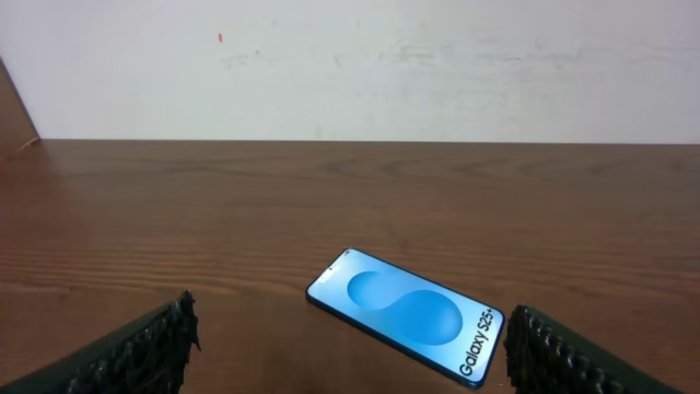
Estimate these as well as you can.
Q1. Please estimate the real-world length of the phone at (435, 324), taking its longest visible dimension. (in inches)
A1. I'd put the phone at (435, 324) at 6.0 in.

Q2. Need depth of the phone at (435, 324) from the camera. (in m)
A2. Roughly 0.284 m.

